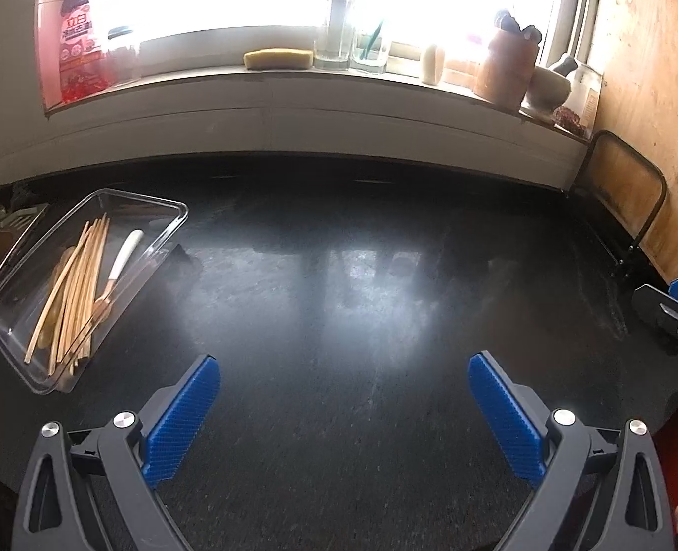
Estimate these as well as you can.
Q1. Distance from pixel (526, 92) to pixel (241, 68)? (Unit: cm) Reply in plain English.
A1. It's about 49 centimeters.

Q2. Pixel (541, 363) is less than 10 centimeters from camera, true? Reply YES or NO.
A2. NO.

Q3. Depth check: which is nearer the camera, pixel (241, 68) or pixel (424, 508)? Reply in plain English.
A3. That's pixel (424, 508).

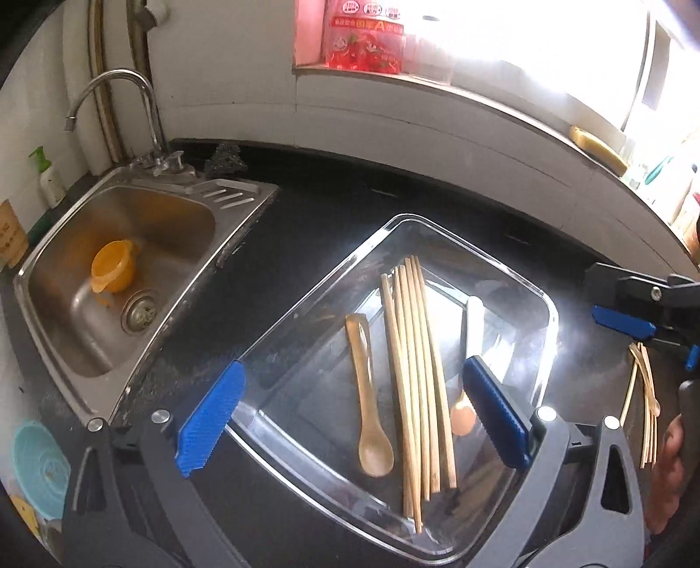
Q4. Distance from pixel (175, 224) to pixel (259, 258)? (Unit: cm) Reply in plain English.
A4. It's about 24 centimeters.

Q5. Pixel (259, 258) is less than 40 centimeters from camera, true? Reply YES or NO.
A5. YES.

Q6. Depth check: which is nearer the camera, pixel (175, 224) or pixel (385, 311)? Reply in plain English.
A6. That's pixel (385, 311).

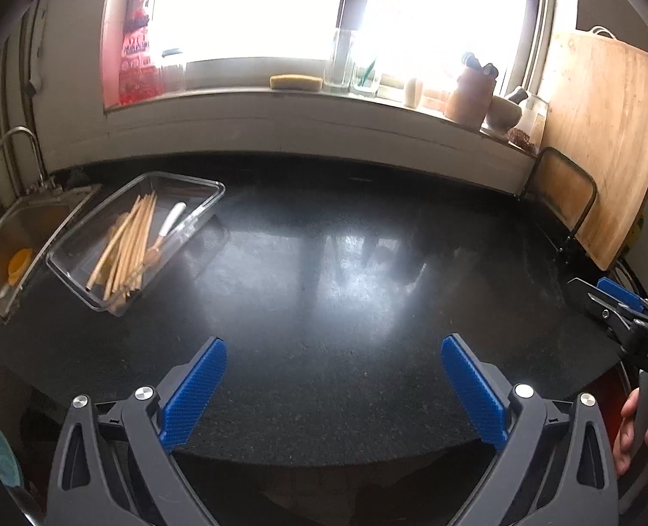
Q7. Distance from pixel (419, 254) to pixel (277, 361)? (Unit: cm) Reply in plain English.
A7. It's about 27 centimeters.

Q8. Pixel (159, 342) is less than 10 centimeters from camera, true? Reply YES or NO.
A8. NO.

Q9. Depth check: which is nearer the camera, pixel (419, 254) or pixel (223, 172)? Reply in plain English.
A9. That's pixel (419, 254).

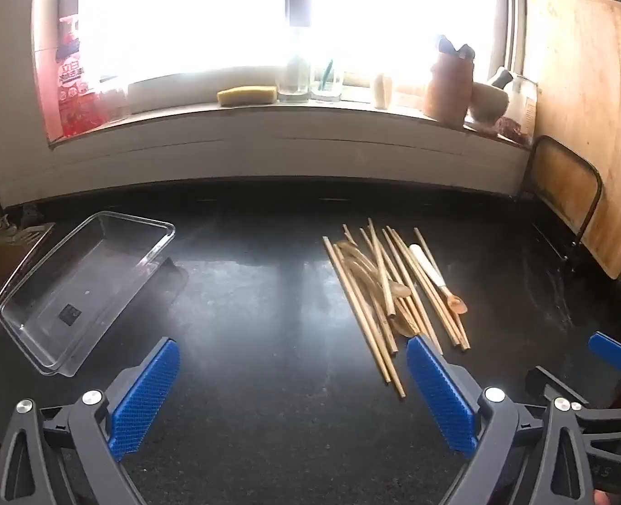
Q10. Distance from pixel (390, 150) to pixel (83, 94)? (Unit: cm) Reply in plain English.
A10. It's about 64 centimeters.

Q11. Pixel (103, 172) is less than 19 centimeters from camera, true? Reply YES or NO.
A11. NO.

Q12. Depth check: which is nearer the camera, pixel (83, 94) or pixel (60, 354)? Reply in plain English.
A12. That's pixel (60, 354).

